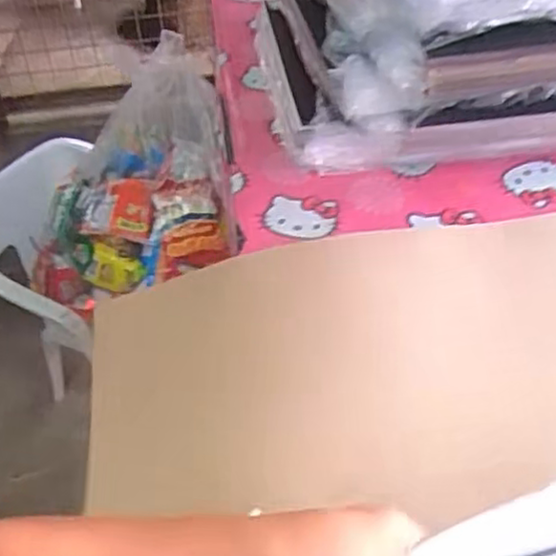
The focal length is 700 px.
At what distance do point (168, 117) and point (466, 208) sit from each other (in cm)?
95.2

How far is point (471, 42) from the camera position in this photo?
2.247 ft

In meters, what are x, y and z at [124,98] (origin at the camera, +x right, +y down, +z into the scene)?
(-0.368, -0.430, 1.640)

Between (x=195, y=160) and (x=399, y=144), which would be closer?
(x=399, y=144)

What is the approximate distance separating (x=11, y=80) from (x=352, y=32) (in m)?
1.238

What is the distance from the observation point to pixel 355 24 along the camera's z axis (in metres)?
0.765

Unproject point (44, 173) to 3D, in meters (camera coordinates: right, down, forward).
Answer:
(-0.528, -0.237, 1.542)

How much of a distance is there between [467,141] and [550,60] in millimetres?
116

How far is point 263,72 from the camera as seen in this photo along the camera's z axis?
99.8 centimetres

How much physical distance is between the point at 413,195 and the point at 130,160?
0.782 metres

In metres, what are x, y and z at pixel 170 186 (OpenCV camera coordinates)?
(-0.196, -0.167, 1.260)

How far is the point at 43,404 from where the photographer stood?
164.8 centimetres

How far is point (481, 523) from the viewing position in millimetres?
445

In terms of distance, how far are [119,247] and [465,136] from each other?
689mm

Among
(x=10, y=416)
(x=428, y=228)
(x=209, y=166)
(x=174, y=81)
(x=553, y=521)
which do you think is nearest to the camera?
(x=553, y=521)

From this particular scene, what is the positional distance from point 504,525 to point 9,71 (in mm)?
1680

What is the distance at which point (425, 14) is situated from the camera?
668 millimetres

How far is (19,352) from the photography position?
1813mm

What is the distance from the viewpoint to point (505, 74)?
0.711 metres

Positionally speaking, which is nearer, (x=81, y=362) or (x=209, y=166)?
(x=209, y=166)

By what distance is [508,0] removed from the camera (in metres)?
0.666

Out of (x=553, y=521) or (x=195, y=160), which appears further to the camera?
(x=195, y=160)

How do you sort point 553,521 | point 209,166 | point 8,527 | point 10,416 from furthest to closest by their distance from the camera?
point 10,416, point 209,166, point 553,521, point 8,527
